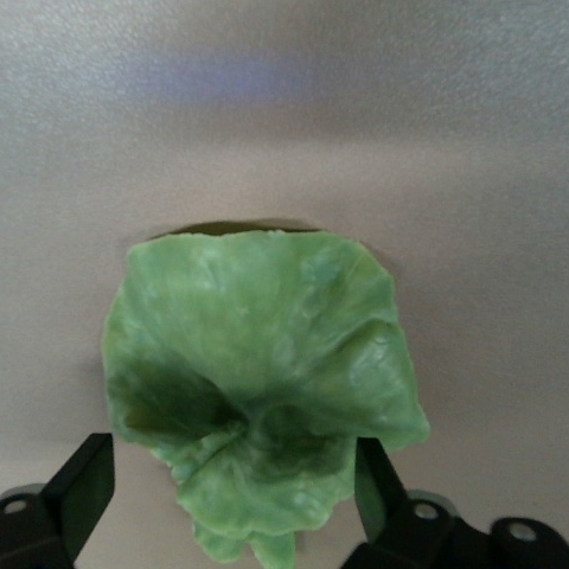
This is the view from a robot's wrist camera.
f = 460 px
How far away is the leaf near [260, 398] from the hand's fingertips?
A) 6.6 cm
B) 4.1 cm
B
